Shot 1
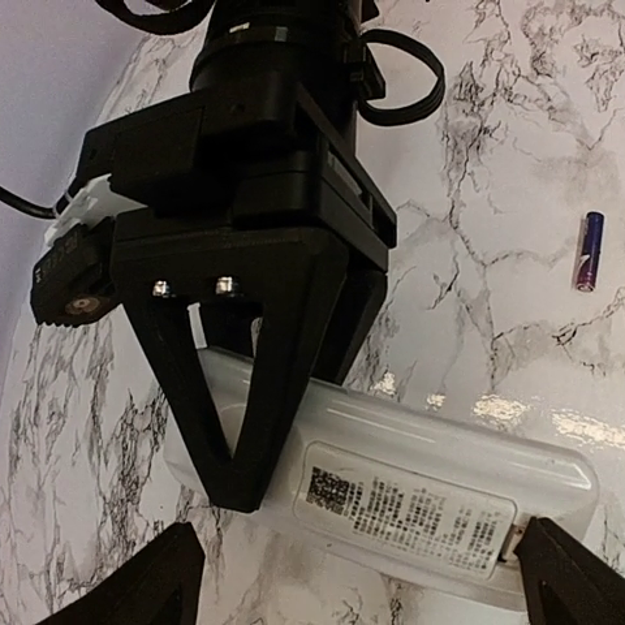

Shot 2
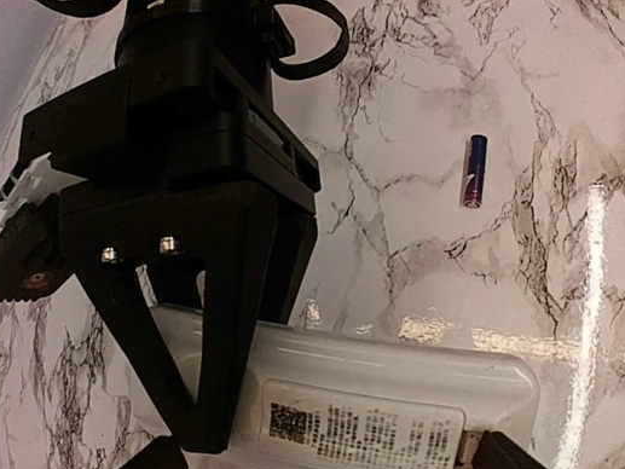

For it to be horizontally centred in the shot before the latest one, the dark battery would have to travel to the left.
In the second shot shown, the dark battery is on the right.
